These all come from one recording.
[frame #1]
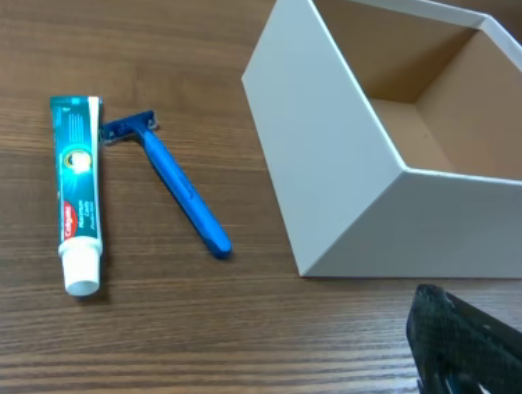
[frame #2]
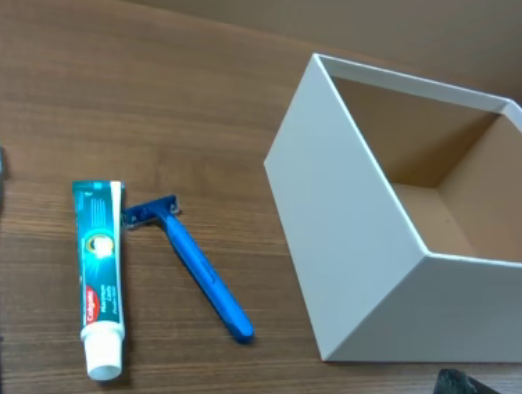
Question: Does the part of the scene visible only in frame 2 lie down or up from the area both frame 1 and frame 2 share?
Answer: up

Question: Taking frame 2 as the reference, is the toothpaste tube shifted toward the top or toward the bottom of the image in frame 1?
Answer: toward the top

